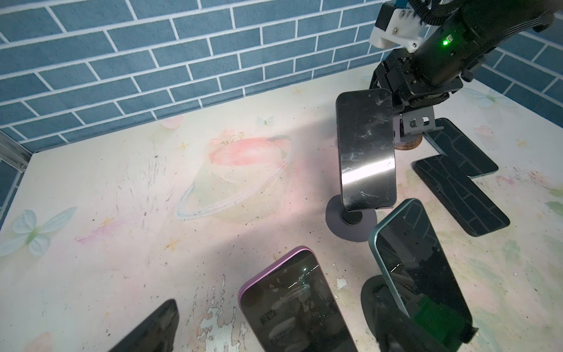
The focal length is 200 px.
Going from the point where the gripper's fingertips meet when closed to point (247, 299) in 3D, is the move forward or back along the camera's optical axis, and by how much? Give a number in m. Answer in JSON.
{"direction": "forward", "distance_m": 0.057}

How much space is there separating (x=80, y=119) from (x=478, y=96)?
98.5cm

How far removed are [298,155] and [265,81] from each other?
0.932 ft

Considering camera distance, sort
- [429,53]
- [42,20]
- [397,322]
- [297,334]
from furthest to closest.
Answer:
[42,20] → [429,53] → [297,334] → [397,322]

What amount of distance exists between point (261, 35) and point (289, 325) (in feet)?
1.839

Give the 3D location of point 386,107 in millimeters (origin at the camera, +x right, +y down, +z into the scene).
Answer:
(148, -104, 257)

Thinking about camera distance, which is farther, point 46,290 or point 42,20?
point 42,20

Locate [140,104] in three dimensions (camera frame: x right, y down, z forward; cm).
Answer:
(-33.9, -20.9, 50.0)

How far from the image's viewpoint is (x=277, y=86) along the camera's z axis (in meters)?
0.591

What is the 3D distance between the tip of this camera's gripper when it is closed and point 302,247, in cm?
7.6

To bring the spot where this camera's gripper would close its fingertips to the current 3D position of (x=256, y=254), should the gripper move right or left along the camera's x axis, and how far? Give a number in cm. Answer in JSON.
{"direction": "left", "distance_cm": 2.7}

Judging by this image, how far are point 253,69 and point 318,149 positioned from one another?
0.957ft

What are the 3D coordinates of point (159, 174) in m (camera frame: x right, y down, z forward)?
(-0.236, -0.036, 0.408)

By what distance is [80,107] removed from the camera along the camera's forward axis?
0.461 m

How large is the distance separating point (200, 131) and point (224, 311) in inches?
14.58

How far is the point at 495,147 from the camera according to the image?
40.6 cm

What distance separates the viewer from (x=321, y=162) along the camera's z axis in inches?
15.89

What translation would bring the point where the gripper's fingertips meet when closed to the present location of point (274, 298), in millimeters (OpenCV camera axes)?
(1, 27, 63)

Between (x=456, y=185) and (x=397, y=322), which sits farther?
(x=456, y=185)

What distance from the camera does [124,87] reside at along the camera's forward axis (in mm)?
464

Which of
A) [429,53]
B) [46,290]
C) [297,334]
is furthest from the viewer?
[46,290]

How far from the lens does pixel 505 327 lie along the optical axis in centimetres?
24.6

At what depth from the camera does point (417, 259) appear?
185mm

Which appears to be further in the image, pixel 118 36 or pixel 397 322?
pixel 118 36

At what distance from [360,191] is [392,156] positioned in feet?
0.194

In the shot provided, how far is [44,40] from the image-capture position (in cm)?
36.5

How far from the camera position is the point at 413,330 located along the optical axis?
0.070 m
